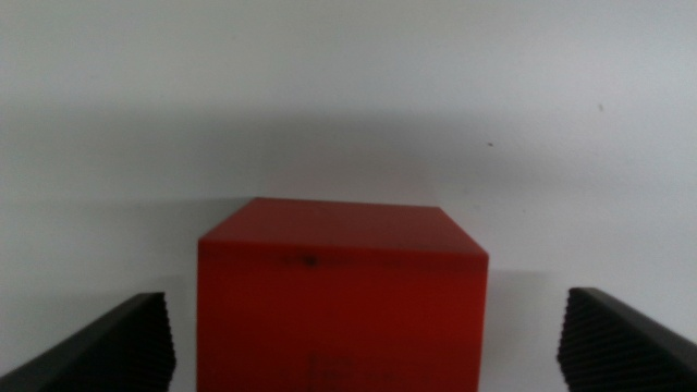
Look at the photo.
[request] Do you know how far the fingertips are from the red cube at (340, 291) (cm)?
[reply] 3.1 centimetres
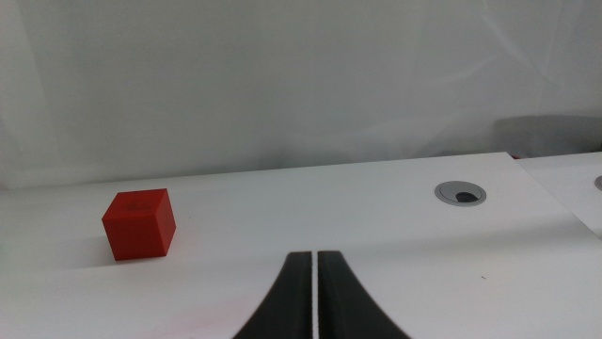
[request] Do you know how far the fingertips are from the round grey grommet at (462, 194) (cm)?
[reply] 41.9 centimetres
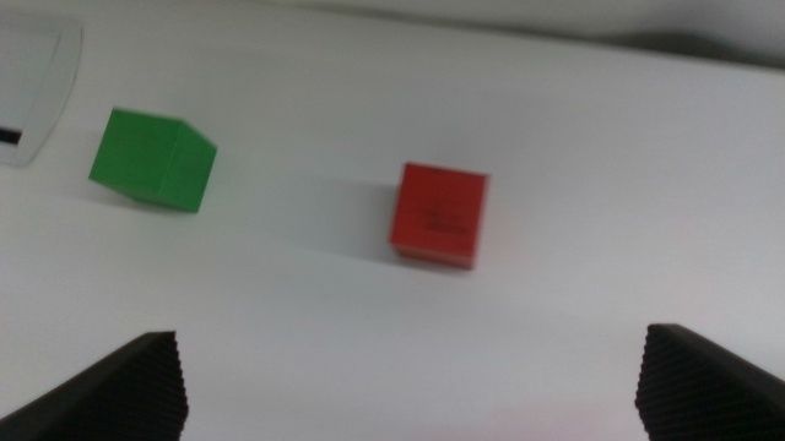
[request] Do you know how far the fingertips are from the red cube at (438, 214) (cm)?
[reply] 20.1 centimetres
